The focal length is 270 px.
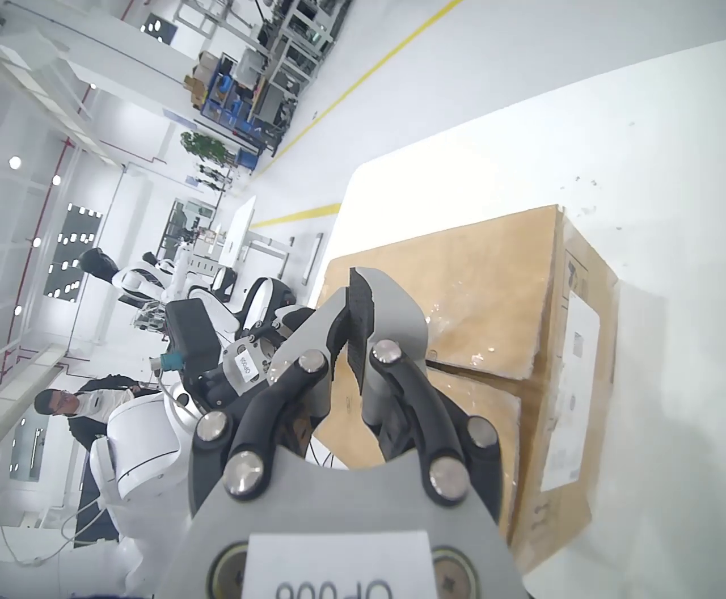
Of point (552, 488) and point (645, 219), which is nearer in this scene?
point (552, 488)

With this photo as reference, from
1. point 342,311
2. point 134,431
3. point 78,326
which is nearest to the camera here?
point 342,311

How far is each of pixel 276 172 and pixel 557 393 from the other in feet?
16.019

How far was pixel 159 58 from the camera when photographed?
428.1 cm

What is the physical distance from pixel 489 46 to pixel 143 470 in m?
1.990

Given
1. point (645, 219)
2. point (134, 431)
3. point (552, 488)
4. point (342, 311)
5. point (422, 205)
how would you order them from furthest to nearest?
point (422, 205) > point (134, 431) > point (645, 219) > point (552, 488) > point (342, 311)

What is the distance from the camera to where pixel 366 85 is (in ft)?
7.915

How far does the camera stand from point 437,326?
217mm

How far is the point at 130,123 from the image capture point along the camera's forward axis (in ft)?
17.510

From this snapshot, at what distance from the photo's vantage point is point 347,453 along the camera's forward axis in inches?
10.64

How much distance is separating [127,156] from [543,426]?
790.8 centimetres

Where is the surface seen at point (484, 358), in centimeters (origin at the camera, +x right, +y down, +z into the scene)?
(8.5, 4.5, 17.6)

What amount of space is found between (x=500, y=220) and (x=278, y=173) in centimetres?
461.6

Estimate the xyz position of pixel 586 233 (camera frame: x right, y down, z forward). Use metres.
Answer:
(0.256, -0.062, 0.283)

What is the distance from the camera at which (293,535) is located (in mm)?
51

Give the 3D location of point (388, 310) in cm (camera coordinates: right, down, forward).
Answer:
(1.2, 0.7, 9.6)

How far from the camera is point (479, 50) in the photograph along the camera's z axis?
1.352m

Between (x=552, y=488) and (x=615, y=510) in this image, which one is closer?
(x=552, y=488)

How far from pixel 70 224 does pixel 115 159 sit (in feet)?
5.418

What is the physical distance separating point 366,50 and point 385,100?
1.133 metres

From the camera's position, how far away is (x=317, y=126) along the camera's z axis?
3.271 m

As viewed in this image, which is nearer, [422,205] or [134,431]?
[134,431]

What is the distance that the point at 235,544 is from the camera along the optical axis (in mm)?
51
